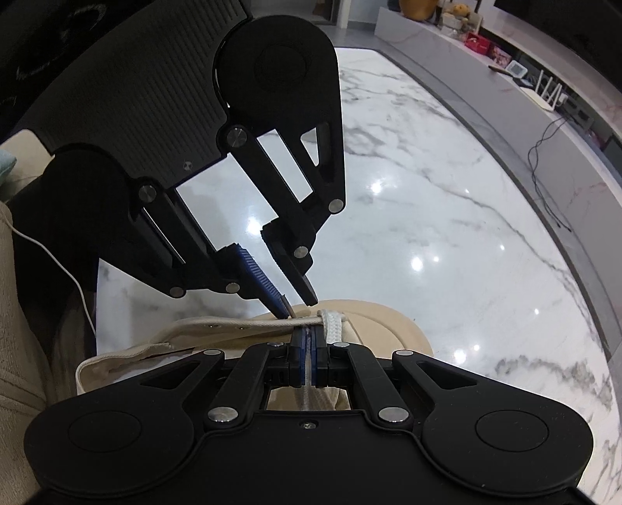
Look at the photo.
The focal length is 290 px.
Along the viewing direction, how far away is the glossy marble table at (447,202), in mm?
Approximately 328 millimeters.
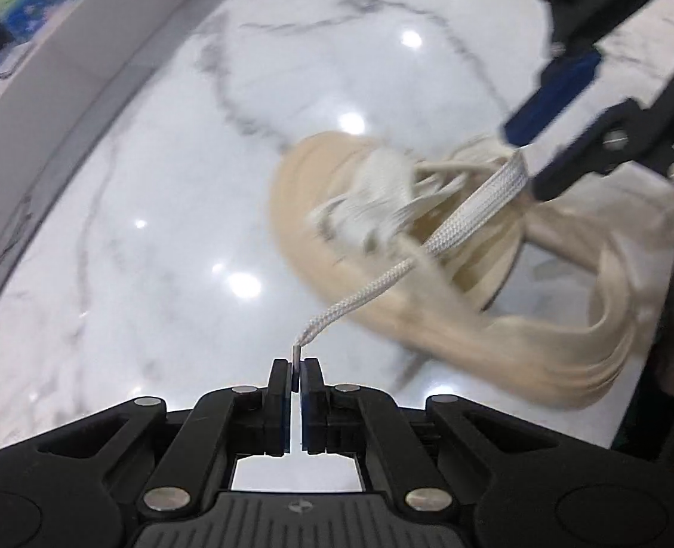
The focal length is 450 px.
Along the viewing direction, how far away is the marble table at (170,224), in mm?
Approximately 380 millimeters.
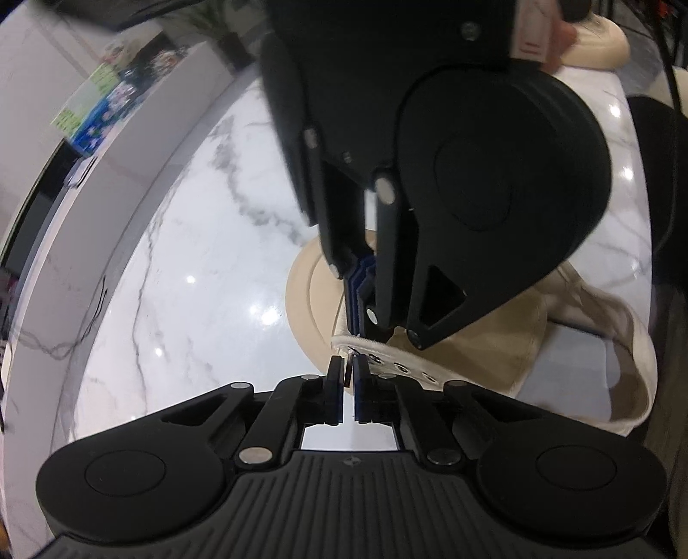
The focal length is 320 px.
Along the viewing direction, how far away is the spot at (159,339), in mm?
Approximately 296 millimeters.
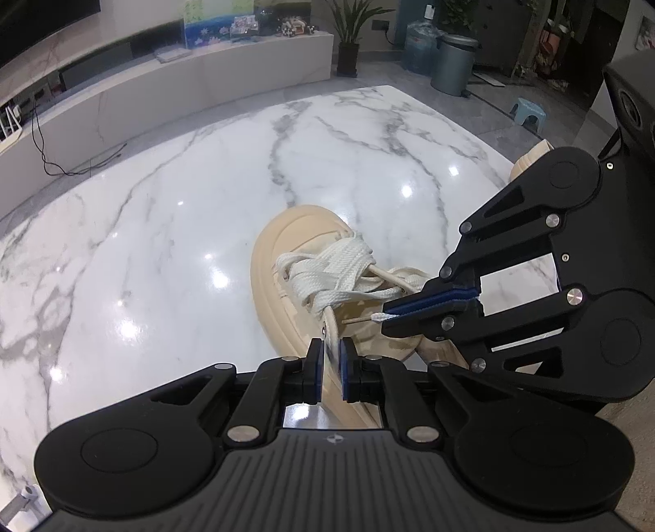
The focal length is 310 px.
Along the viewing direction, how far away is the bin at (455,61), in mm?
Approximately 1478 millimeters.
